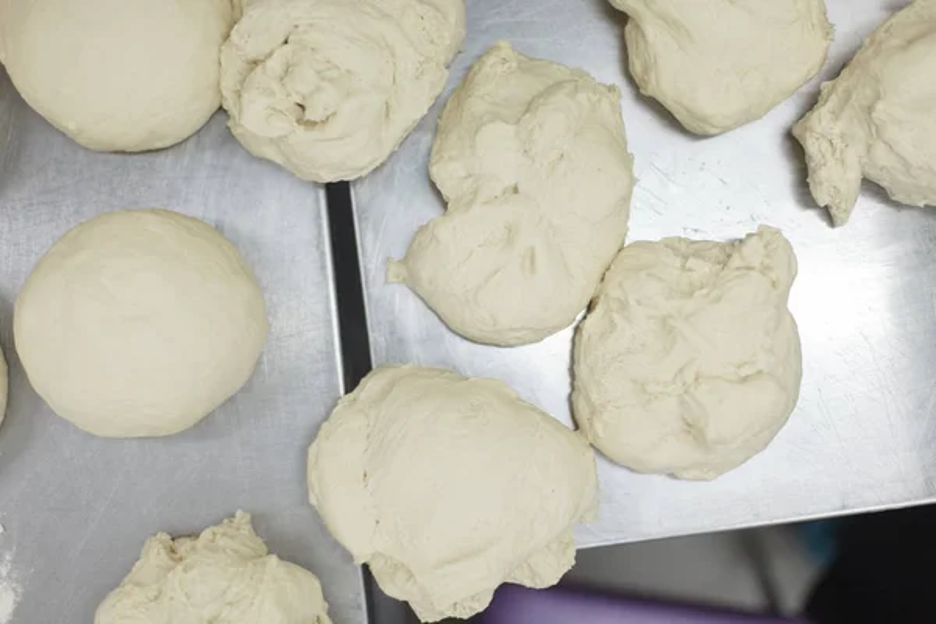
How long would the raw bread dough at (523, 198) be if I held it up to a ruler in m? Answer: 0.195 metres.
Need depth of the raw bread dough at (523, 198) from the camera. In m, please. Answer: 0.890 metres.
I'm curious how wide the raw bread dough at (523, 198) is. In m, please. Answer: 0.136 metres.
